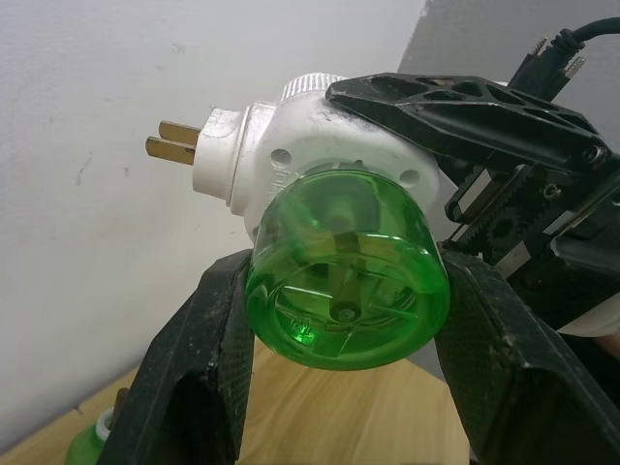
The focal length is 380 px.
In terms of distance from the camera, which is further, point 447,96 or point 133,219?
point 133,219

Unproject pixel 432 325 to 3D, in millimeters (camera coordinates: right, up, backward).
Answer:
(25, -20, -78)

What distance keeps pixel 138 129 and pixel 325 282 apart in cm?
19.2

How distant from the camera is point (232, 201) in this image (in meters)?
0.104

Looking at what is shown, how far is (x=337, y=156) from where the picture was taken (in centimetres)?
9.4

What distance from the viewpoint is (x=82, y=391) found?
0.278 metres

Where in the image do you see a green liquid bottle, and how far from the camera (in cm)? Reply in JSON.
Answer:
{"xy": [347, 280], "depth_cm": 7.4}

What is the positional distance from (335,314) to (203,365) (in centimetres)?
3.1

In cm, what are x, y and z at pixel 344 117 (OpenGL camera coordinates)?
(0.8, 2.7, -9.3)

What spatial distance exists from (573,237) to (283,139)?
7.9 centimetres

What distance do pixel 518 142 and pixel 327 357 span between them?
2.63 inches

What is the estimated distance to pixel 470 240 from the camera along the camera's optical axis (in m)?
0.122

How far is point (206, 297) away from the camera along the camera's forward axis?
0.236ft

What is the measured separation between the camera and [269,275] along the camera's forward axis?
7.3 cm

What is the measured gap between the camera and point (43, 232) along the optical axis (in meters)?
0.198

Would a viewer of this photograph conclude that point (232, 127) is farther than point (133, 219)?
No

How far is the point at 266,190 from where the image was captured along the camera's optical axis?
0.100 m

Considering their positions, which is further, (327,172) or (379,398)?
(379,398)
